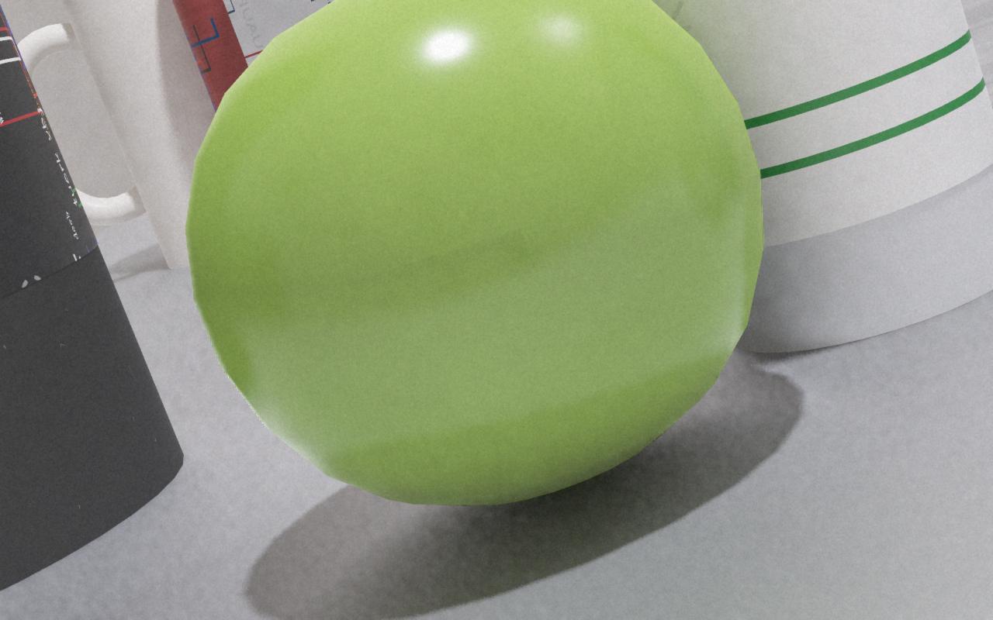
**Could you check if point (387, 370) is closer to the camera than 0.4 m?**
yes

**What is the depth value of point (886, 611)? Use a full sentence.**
Seen from the camera, point (886, 611) lies at a depth of 0.142 m.

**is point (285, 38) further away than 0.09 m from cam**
yes

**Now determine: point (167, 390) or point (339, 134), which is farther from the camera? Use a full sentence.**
Of point (167, 390) and point (339, 134), the more remote from the camera is point (167, 390).

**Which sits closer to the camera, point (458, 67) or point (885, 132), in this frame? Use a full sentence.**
When point (458, 67) and point (885, 132) are compared by distance to the camera, the closer is point (458, 67).

